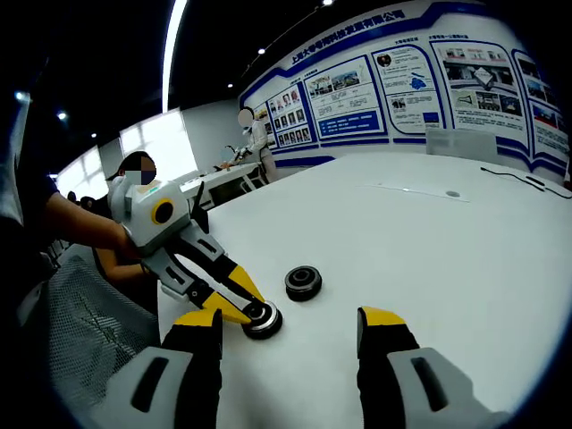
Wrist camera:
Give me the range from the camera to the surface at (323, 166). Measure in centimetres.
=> 91.1 cm
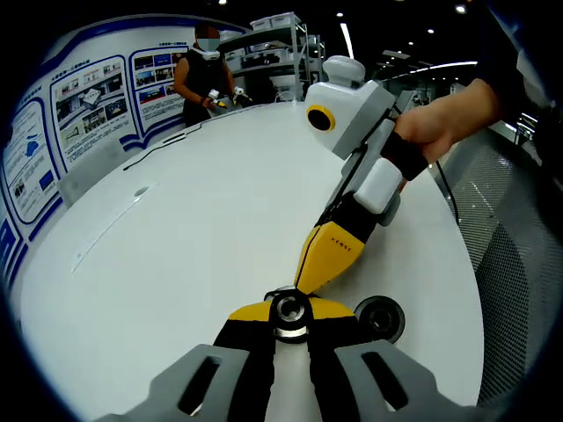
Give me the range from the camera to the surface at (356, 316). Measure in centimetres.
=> 10.7 cm
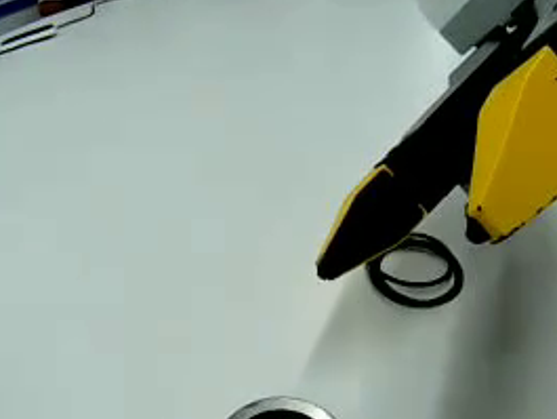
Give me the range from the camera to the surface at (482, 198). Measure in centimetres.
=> 8.0 cm
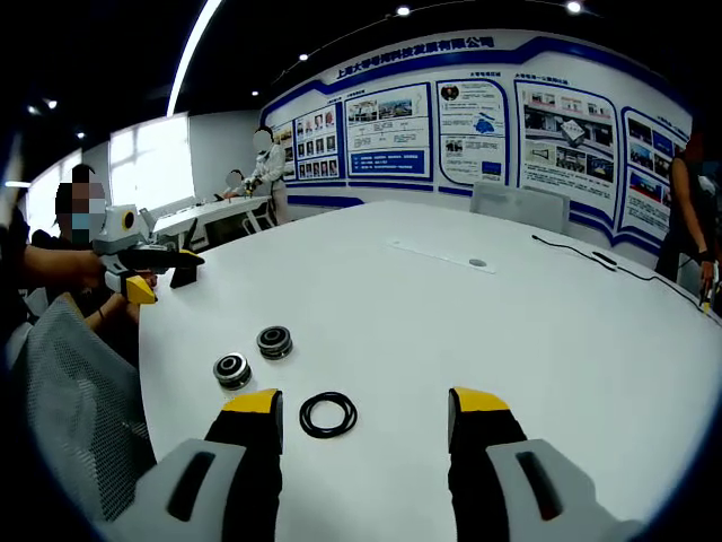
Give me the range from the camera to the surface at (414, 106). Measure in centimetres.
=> 185.9 cm
